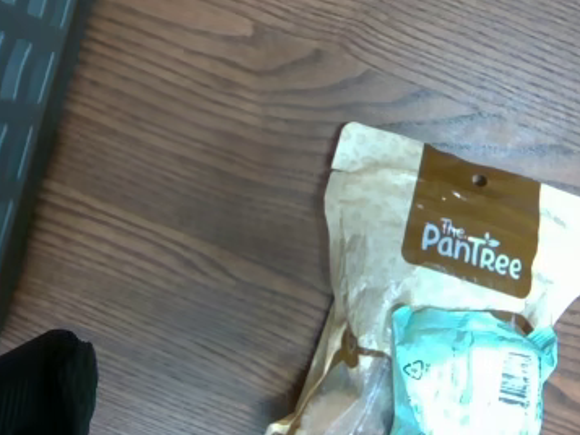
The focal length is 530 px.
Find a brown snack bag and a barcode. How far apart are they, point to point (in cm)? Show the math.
Brown snack bag: at (457, 237), depth ≈ 25.8 cm
Barcode: at (519, 367), depth ≈ 23.8 cm
Difference across the image ≈ 6.1 cm
Depth difference = 25.8 - 23.8 = 2.0 cm
Straight-line distance = √(difference across the image² + depth difference²) = √(6.1² + 2.0²) = 6.4 cm
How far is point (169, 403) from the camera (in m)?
0.295
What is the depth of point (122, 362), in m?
0.295
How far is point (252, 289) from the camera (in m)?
0.292
